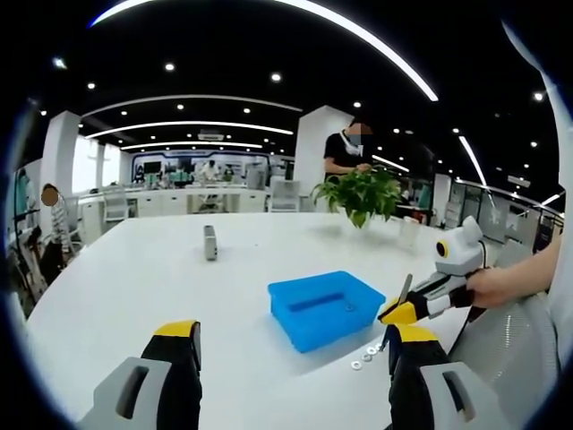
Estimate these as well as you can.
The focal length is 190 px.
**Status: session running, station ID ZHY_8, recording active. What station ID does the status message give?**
The station ID is ZHY_8.

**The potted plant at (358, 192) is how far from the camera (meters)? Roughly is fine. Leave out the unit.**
0.7

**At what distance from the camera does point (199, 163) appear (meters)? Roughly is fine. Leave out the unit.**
4.4

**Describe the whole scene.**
A white table stands in a large, open room with a dark ceiling and curved strip lights. On it are a blue tray, a few small metal pieces, a small grey object and a leafy green plant, with yellow-tipped grippers around the near edge. People and more desks can be seen in the background.

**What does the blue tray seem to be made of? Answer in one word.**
Plastic

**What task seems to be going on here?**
Someone seems to be using a hand-held gripper to move small metal pieces into or out of a container.

